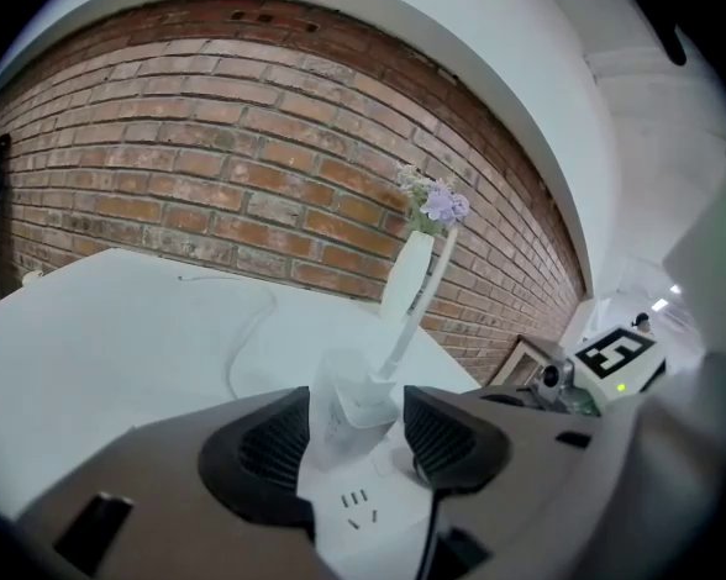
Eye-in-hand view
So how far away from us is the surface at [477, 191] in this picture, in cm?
Around 49.4 centimetres.
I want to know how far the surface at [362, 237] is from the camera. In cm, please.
Around 43.8 centimetres.
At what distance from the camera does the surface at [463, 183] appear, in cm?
Close to 46.9 centimetres.
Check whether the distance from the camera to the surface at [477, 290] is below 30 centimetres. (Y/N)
N.
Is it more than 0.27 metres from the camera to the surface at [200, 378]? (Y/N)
N.
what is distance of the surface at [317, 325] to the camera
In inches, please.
12.3 inches, roughly.
